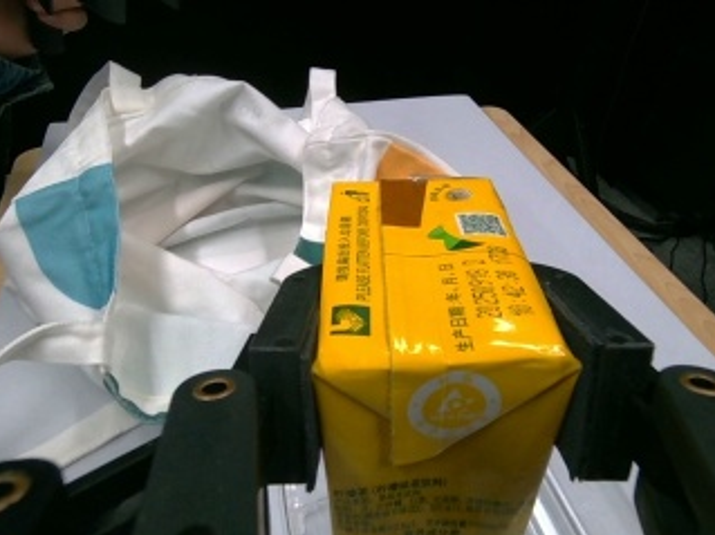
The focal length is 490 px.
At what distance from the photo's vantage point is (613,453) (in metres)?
0.072

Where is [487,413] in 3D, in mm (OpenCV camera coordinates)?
(20, 22, 73)

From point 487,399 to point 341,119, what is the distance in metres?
0.331

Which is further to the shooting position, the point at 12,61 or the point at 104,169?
the point at 12,61

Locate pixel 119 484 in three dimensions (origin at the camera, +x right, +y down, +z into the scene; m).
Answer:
(-0.030, 0.027, 0.062)

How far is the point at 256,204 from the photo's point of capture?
0.429 metres

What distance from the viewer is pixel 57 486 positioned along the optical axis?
5.4cm

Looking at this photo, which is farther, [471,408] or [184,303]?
[184,303]

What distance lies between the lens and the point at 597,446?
0.071 meters

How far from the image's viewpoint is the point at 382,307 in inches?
3.03

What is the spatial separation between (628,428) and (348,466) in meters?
0.043

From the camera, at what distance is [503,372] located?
6.9cm

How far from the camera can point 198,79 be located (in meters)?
0.388

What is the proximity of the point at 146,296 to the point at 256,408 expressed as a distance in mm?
300

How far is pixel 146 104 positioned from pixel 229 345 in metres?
0.219

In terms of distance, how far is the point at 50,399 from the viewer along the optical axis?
318 millimetres

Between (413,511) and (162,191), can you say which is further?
(162,191)

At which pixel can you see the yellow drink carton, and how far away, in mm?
[438, 370], 68 mm
